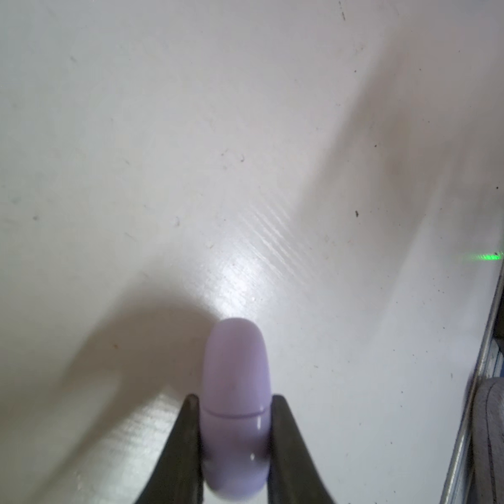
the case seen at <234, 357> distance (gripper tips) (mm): 26
